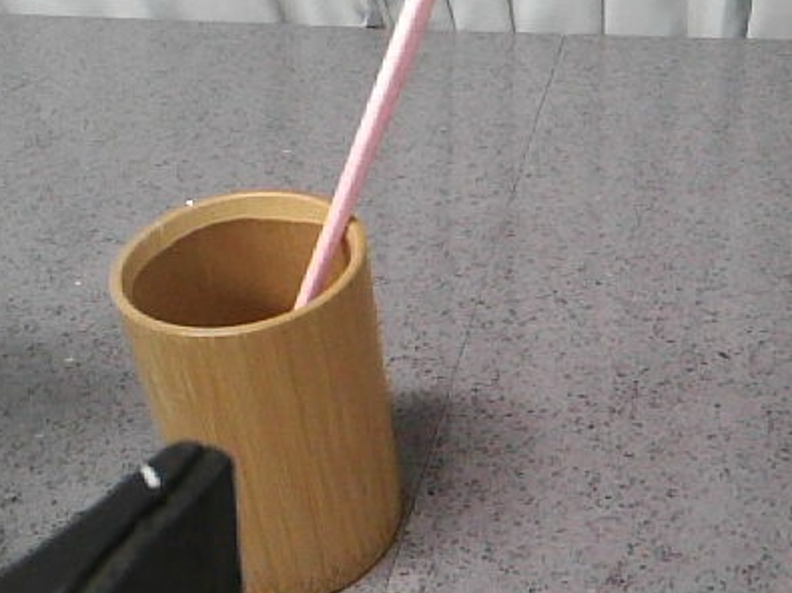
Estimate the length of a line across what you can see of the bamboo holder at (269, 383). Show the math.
True size: about 14.8 cm
Edges: (217, 199), (345, 583)
Size in pixels = sqrt((345 - 217)^2 + (583 - 199)^2) = 405 px
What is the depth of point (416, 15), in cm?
30.6
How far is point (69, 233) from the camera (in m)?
0.575
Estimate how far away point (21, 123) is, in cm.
69.1
